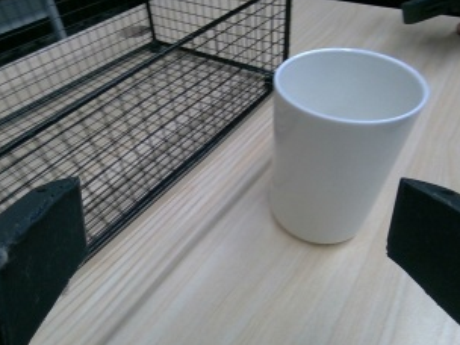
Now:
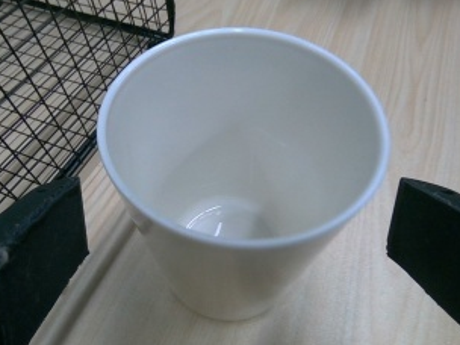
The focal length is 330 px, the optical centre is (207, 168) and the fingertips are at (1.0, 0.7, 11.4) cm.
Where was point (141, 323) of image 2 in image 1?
[253, 239]
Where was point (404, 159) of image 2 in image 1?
out of view
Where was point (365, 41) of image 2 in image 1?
[439, 89]
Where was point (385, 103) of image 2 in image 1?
[451, 132]
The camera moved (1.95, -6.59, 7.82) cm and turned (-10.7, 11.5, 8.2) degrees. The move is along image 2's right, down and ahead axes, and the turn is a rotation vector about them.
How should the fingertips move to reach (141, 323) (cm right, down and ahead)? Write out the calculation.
Match in image 1: (253, 239)
Lens distortion: small
Corrected for the turn = (253, 239) rotated by (10.7, -11.5, -8.2) degrees = (191, 174)
Disparity in y = 174 - 323 = -149 px
Pixels from centre = 174 - 168 = 6 px
Depth = (focal length * move down - pixels from centre * move ahead) / disparity = (330 * (-6.59) - 6 * 7.82) / (-149) = (-2174.7 - 46.92) / (-149) = -2221.62 / (-149) = 14.9 cm
Right of the camera = (x - centre x) * depth / focal length = (141 - 207) * 14.9 / 330 = -3.0 cm
Down from the camera = (y - centre y) * depth / focal length = (323 - 168) * 14.9 / 330 = 7.0 cm
Offset = (right, down, depth) - fingertips = (-3.0, 7.0, 14.9) - (1.0, 0.7, 11.4) = (-4.0, 6.3, 3.5) cm
Would the fingertips close on that exact spot? no
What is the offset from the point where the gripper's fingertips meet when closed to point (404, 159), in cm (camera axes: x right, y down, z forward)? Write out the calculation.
Match in image 1: out of view, so can't triangulate
Estimated depth ~ 19.7 cm
Right of the camera = (x - centre x) * depth / focal length = (404 - 207) * 19.7 / 330 = 11.8 cm
Down from the camera = (y - centre y) * depth / focal length = (159 - 168) * 19.7 / 330 = -0.5 cm
Offset = (right, down, depth) - fingertips = (11.8, -0.5, 19.7) - (1.0, 0.7, 11.4) = (10.8, -1.2, 8.3) cm
Would the fingertips close on that exact spot? no
